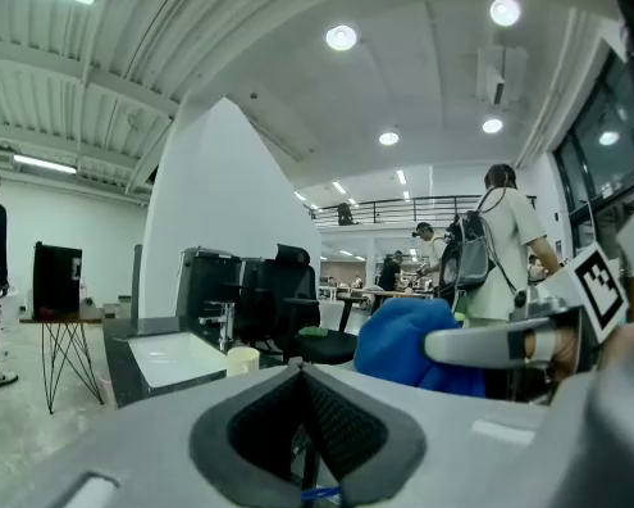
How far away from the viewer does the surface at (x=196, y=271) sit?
1.57 metres.
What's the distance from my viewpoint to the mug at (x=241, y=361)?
0.40 metres.
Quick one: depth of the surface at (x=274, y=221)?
3.62 metres.
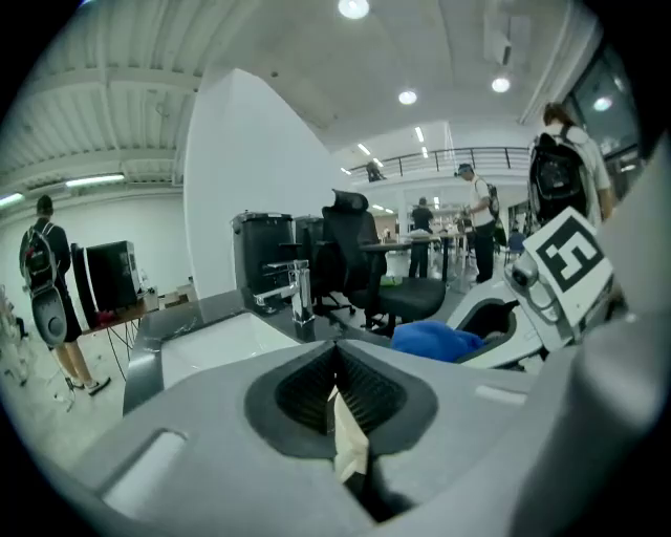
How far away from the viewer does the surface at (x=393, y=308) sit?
0.72 metres.
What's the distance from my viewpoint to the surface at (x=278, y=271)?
1.46 metres.
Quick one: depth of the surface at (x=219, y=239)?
1.02 metres.
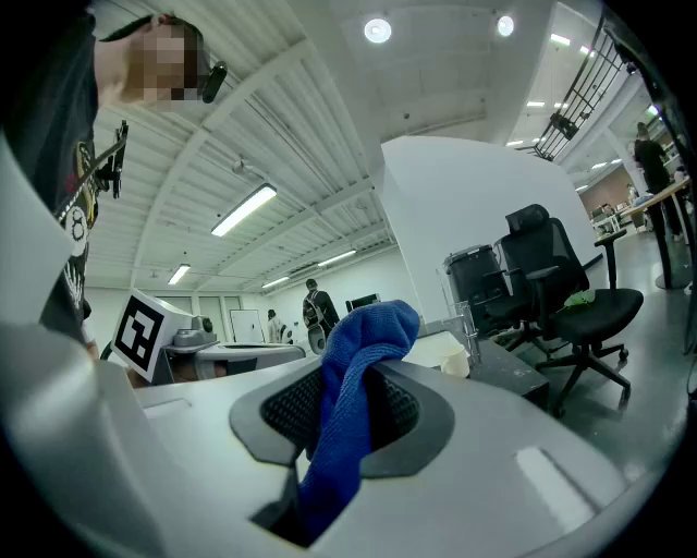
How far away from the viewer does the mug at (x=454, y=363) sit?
0.39 metres.
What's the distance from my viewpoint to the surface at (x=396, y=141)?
2.74 metres.
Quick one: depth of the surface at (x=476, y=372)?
0.39 metres.
